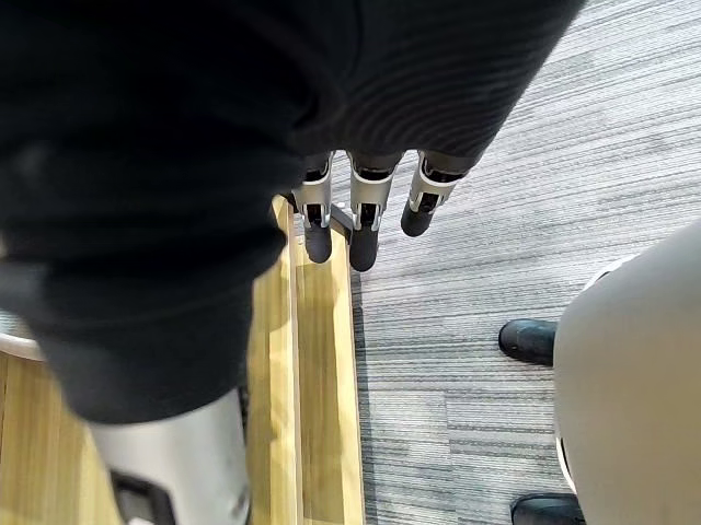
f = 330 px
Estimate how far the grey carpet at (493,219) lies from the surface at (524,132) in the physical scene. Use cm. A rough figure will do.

16 cm.

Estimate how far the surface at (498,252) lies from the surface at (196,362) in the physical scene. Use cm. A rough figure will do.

57 cm.

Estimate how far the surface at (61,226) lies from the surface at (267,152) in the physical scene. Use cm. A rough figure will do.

3 cm.

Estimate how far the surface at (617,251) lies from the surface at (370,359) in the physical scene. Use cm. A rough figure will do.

42 cm.

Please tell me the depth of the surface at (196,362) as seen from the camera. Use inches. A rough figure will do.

2 in.

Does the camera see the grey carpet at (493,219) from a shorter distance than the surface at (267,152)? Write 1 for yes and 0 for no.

0

